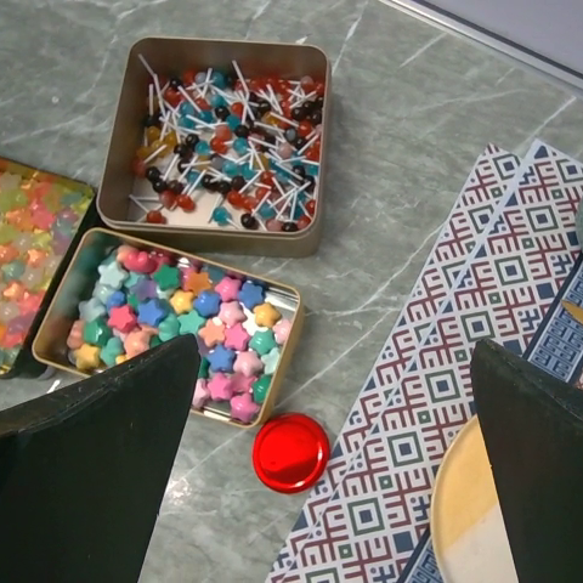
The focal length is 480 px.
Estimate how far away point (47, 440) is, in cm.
7.9
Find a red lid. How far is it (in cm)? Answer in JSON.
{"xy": [292, 443], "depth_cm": 39.0}
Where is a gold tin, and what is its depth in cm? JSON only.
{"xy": [170, 55], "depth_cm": 44.9}
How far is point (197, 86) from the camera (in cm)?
46.6
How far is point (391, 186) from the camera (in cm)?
45.8
